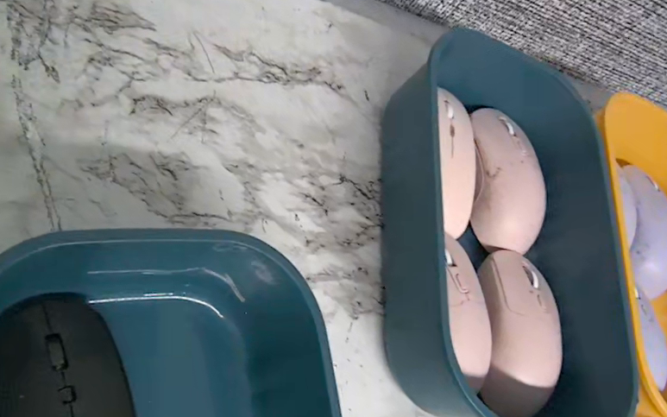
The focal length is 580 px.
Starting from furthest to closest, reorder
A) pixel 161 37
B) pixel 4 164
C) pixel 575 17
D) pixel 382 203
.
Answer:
pixel 575 17 → pixel 382 203 → pixel 161 37 → pixel 4 164

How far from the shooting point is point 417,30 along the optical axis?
481 mm

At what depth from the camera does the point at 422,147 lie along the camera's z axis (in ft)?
1.174

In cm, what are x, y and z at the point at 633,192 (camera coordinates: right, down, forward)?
(23.1, -1.2, 51.3)

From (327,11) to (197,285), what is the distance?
230mm

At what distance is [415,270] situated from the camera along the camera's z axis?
34.1cm

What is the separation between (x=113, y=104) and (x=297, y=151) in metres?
0.119

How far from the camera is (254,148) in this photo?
352 mm

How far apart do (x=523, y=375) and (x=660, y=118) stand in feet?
0.838

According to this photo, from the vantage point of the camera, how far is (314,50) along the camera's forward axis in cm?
40.7

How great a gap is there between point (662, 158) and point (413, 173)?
0.284 metres

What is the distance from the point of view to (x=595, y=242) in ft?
1.408

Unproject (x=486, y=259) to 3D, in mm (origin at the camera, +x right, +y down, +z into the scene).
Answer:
(99, 33, 419)

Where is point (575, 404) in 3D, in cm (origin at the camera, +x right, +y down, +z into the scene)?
(14.5, 11.4, 39.2)

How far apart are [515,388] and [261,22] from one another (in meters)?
0.272

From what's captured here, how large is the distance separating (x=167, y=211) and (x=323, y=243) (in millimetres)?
101

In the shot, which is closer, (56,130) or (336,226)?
(56,130)

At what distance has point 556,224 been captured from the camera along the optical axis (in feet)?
1.481

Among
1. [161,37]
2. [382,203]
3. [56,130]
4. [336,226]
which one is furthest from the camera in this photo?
[382,203]

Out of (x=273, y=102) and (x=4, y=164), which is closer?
(x=4, y=164)

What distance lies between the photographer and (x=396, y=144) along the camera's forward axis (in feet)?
1.275

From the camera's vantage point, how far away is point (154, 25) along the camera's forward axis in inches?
13.25
